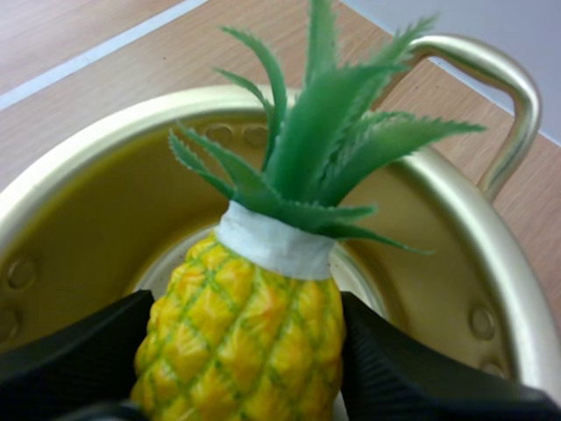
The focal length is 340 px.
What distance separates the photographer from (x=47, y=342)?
0.076m

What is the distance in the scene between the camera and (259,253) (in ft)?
0.281

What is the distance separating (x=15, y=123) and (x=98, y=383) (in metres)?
0.179

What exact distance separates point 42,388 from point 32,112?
0.187m

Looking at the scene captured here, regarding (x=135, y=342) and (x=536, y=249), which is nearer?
(x=135, y=342)

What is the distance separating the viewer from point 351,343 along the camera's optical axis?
0.094m

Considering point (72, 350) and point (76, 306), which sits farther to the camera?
point (76, 306)

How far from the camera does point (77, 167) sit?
11.3cm

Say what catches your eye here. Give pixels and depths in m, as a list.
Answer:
- pineapple (236, 307): 0.078 m

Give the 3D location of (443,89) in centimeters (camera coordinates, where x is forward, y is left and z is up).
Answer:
(20.7, -9.9, 7.6)

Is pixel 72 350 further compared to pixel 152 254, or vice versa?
pixel 152 254

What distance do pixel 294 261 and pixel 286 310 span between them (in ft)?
0.041

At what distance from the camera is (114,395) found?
3.55 inches

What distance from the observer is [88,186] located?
0.386 ft

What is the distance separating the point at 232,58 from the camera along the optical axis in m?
0.214

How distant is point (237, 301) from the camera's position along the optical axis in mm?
79

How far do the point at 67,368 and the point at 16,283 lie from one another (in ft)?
0.168

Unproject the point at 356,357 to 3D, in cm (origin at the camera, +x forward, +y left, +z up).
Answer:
(9.0, -2.0, -3.8)
